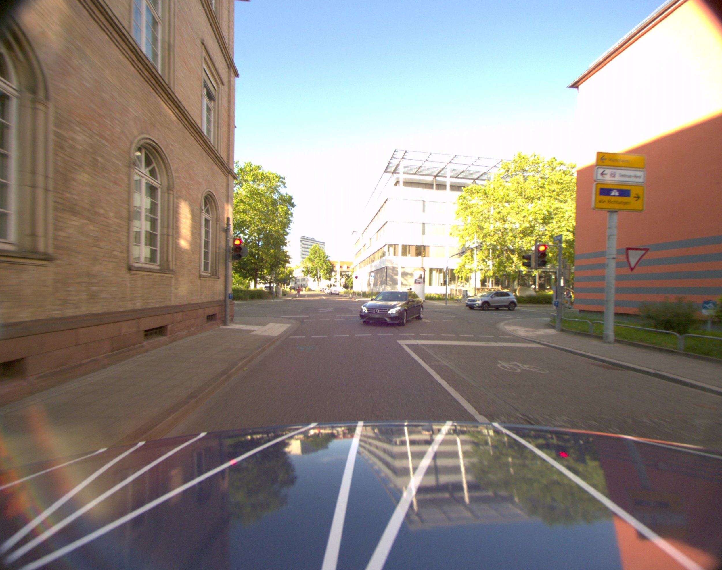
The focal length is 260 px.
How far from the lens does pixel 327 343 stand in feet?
25.8

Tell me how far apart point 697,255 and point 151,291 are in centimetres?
1661

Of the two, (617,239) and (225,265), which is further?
(617,239)

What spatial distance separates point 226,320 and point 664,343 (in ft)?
43.4

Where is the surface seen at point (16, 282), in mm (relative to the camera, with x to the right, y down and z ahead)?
(-4251, -27, 3239)

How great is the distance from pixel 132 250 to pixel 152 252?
2.07 feet

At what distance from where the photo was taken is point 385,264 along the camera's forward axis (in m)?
43.5

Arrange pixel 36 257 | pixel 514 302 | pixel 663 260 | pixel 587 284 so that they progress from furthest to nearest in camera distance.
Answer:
pixel 514 302 > pixel 587 284 > pixel 663 260 > pixel 36 257

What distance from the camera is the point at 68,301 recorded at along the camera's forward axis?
12.8ft

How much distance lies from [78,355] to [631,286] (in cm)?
1717

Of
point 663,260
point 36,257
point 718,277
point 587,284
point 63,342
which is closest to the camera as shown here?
point 36,257

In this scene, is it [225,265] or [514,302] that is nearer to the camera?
[225,265]

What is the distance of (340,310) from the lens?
18.5 meters

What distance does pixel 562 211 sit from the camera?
2543cm

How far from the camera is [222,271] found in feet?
32.7

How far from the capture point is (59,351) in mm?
3673

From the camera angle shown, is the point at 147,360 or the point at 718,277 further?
the point at 718,277

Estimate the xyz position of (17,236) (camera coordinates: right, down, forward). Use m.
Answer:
(-4.35, -0.61, 3.34)

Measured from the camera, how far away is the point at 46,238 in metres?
3.59

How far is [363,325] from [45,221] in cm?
900

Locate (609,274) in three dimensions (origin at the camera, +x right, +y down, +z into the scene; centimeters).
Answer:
(1123, -48, 1184)

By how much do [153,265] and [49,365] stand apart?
318 centimetres

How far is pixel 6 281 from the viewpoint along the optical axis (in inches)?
123
